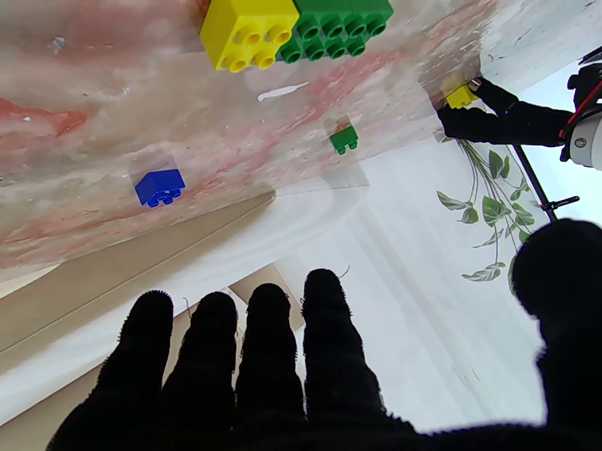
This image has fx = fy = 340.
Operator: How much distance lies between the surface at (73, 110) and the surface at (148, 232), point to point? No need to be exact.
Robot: That's roughly 36cm.
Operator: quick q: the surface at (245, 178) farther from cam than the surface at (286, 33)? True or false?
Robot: True.
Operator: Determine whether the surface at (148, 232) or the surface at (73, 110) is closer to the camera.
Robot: The surface at (73, 110), it seems.
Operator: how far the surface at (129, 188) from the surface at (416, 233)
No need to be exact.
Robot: Roughly 66cm in a straight line.
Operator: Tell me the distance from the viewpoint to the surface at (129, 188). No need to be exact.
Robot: Maybe 30cm.
